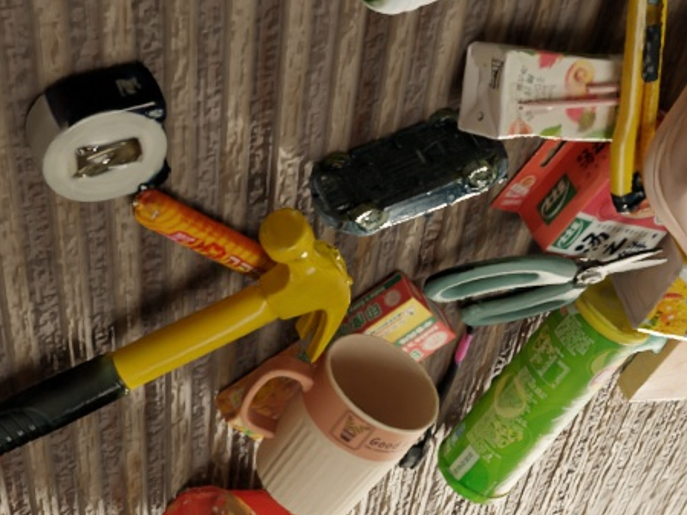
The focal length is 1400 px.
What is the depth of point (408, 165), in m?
0.81
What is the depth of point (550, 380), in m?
1.07
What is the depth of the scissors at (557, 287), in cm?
98.5
